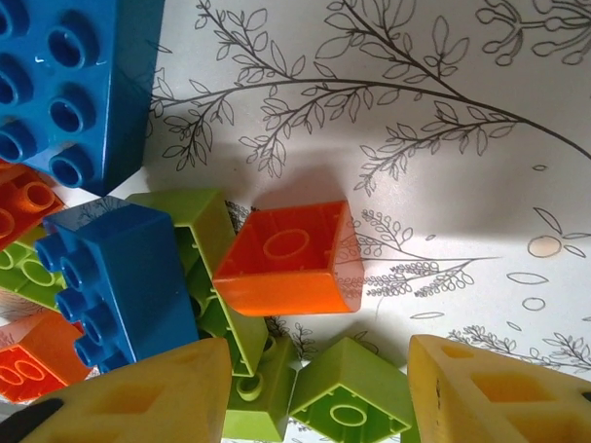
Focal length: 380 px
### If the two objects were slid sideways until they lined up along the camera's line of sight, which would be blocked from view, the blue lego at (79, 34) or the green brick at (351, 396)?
the green brick

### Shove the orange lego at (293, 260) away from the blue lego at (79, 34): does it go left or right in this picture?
right

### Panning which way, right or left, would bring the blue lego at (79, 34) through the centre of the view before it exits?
left

